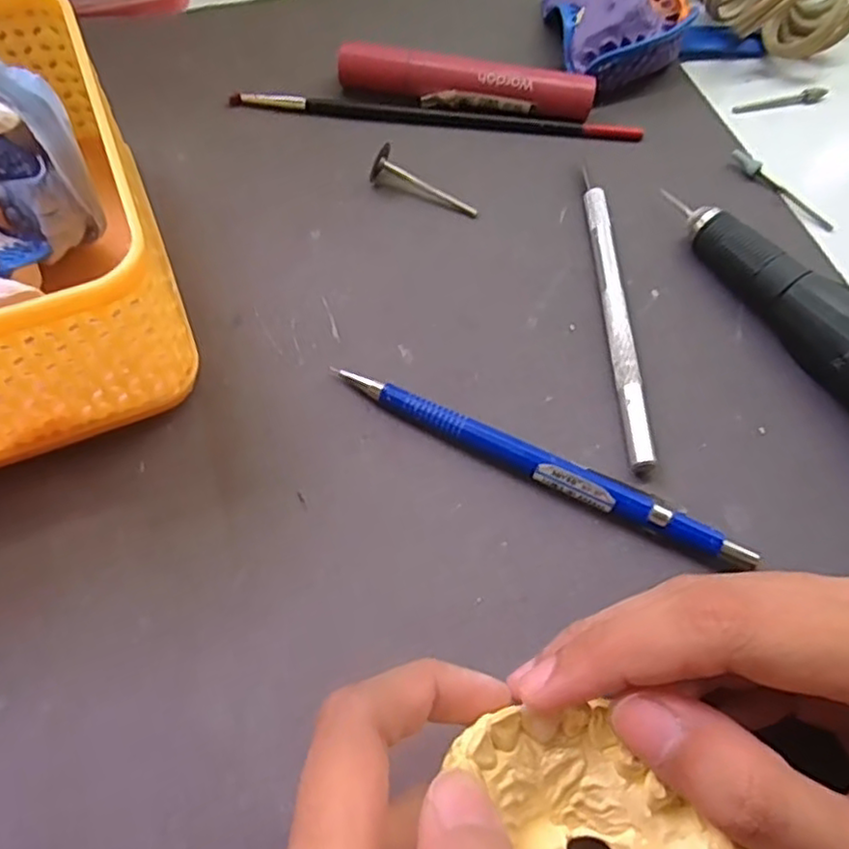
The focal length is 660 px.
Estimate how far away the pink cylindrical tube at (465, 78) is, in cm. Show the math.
Edges: (336, 65), (594, 102)
Real span across the view: about 10.8 cm
Span in the image = sqrt((594 - 336)^2 + (102 - 65)^2) = 261 px
Depth = focal length * real span / span in the image = 660 * 10.8 / 261 = 27.3 cm
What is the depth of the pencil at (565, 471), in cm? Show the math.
Edges: (336, 373), (759, 564)
Real span across the view: about 14.4 cm
Span in the image = sqrt((759 - 336)^2 + (564 - 373)^2) = 464 px
Depth = focal length * real span / span in the image = 660 * 14.4 / 464 = 20.5 cm
